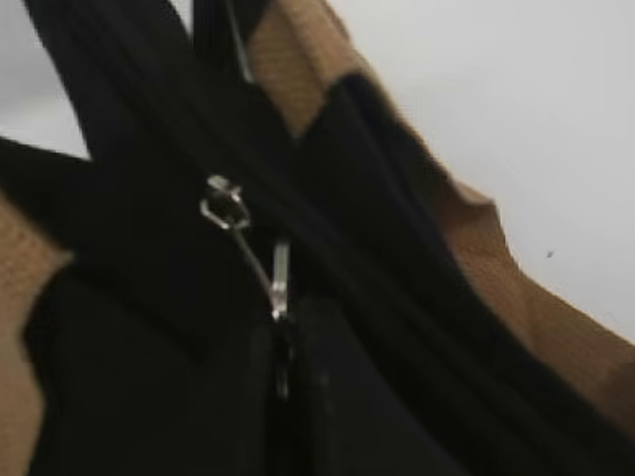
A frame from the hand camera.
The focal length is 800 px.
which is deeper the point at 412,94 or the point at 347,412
Looks like the point at 412,94.

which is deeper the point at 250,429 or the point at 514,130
Looks like the point at 514,130.

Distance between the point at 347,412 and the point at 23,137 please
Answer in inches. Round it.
~10 in

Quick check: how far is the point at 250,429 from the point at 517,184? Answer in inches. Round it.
Roughly 10 in in a straight line.

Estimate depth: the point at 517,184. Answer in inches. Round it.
The point at 517,184 sits about 13 in away.

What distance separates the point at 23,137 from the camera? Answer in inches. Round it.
Approximately 13 in.

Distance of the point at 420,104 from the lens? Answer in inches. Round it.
The depth is 13 in.

